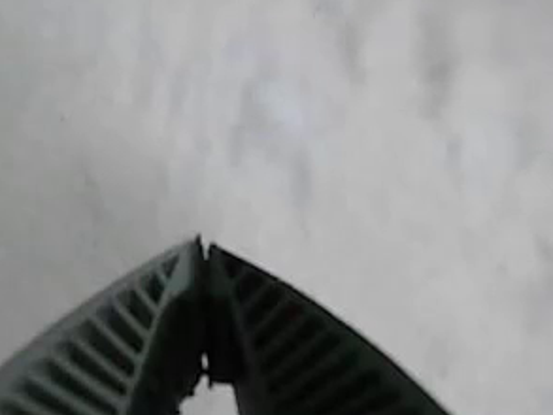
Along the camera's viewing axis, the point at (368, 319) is 18 cm out.
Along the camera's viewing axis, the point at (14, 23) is 21 cm out.
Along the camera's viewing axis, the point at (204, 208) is 19 cm out.
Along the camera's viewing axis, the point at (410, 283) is 17 cm out.
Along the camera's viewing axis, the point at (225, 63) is 19 cm out.
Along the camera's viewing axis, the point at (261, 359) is 11 cm out.
